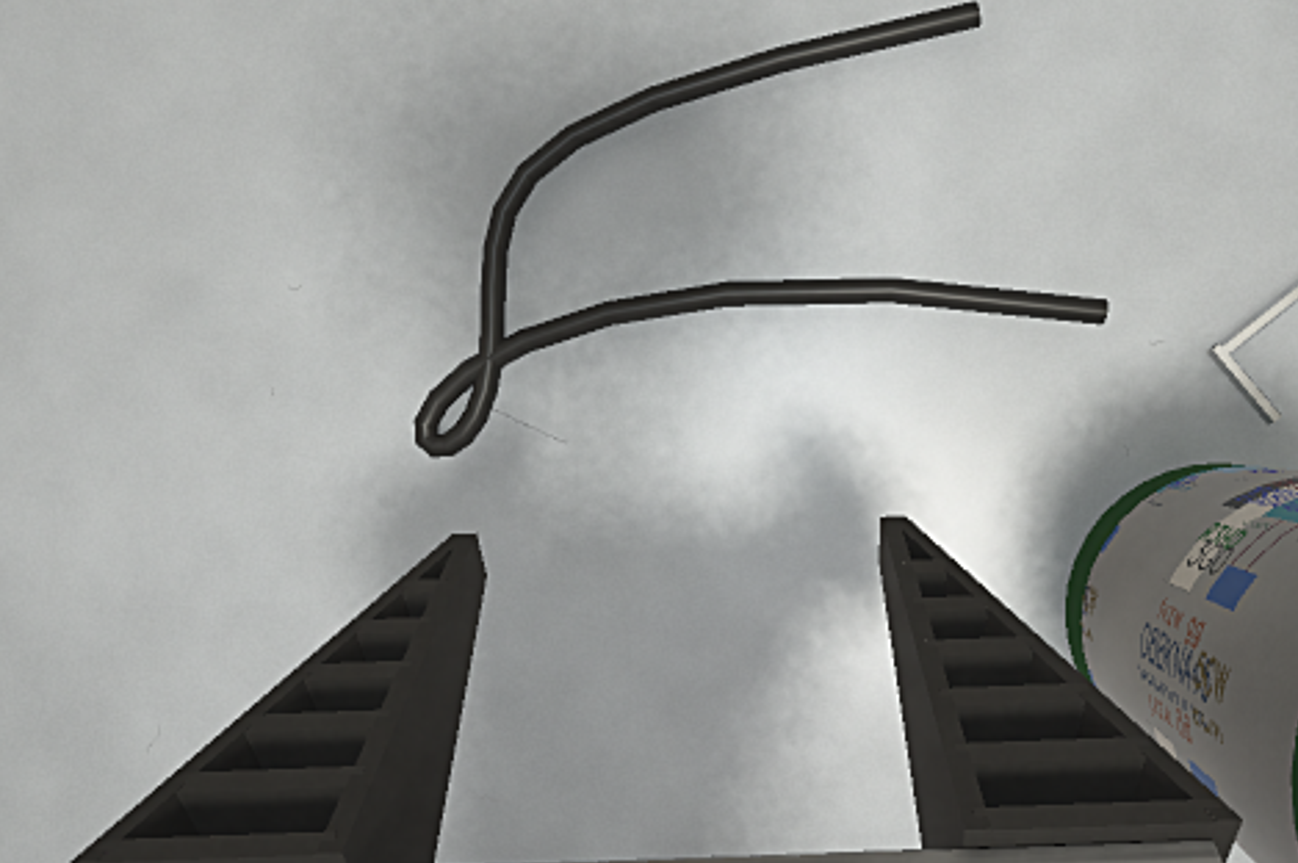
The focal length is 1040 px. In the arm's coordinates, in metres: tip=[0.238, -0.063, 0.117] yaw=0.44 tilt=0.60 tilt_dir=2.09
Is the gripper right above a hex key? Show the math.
Hex key: pixel (1296, 294)
Going straight down, the gripper lands at: (732, 493)
Error right in the image ≈ 0.131 m
Error up in the image ≈ 0.040 m
Image right, in the arm's axes = (cos(yaw), sin(yaw)) = (cos(0.44), sin(0.44)) = (0.905, 0.426)
Image up, in the arm's axes = (-sin(yaw), cos(yaw)) = (-0.426, 0.905)
Move = error right × image right + error up × image up = 0.131 × (0.905, 0.426) + 0.040 × (-0.426, 0.905) = (0.102, 0.092) m
Target = tip + move = (0.238, -0.063) + (0.102, 0.092) = (0.340, 0.029) m
Length of the move = √(0.102² + 0.092²) = 0.137 m
Lined up (within 0.02 m)? 0.137 ≥ 0.02, so no
